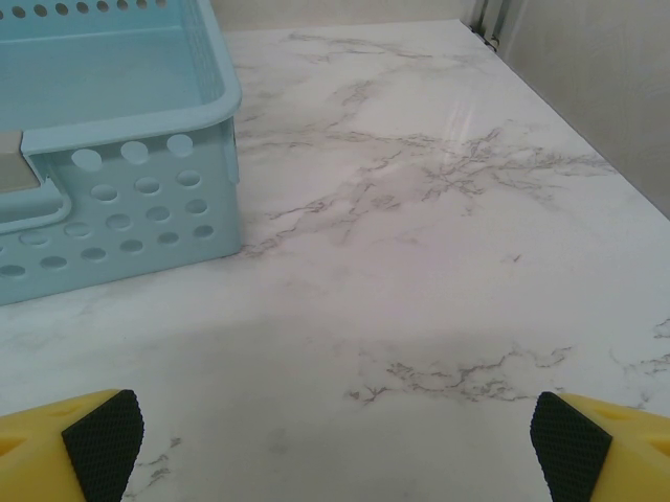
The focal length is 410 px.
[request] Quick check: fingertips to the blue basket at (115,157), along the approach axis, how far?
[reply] Approximately 6.1cm.
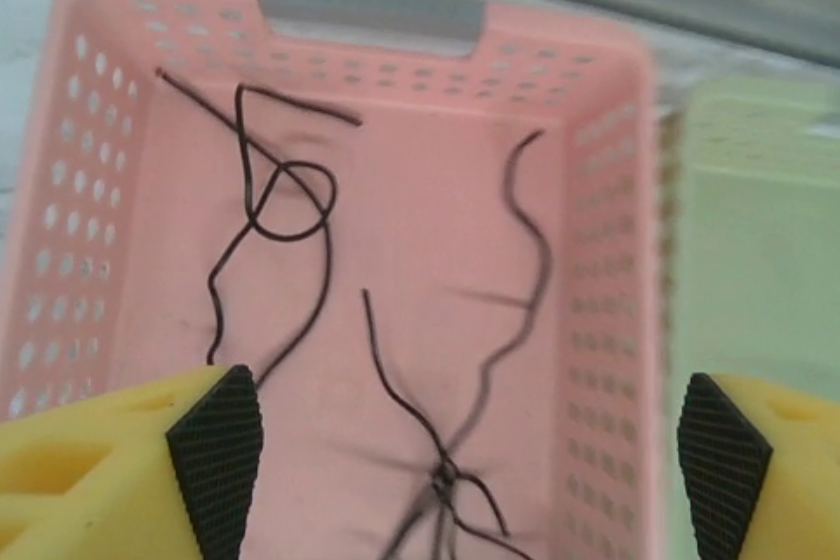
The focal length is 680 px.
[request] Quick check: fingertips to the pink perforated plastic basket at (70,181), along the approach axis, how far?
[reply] Approximately 13.1cm.
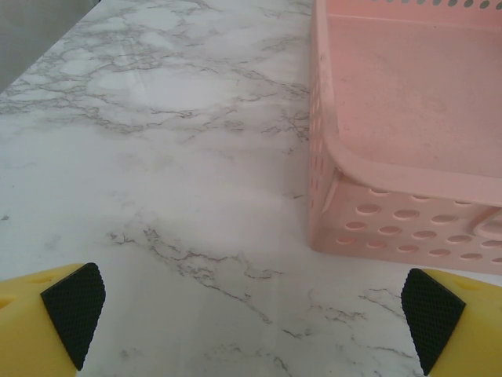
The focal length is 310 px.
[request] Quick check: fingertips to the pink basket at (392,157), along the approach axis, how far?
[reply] Approximately 12.0cm.
